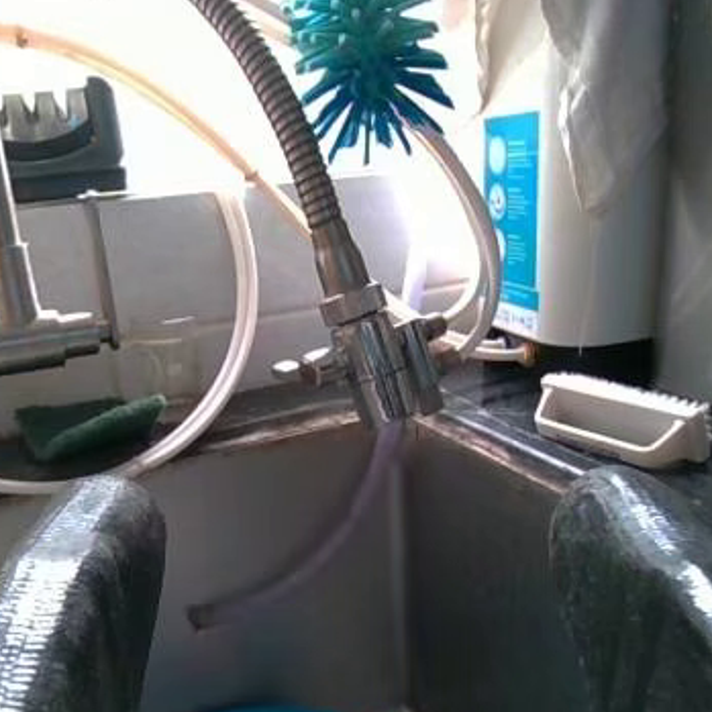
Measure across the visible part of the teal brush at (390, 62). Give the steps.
True size ≈ 5.0 cm
Edge pixels: (305, 81), (440, 52)
Size in pixels = √((440 − 305)² + (81 − 52)²) = 138 px
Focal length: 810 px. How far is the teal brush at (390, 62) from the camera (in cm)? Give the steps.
Distance = focal length × true size / size in pixels = 810 × 5.0 / 138 = 29.3 cm
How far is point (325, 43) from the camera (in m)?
0.290
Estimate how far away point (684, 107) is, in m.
0.353
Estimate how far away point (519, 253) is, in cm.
43.0
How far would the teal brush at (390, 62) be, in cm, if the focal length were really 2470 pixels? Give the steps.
Distance = focal length × true size / size in pixels = 2470 × 5.0 / 138 = 89.5 cm
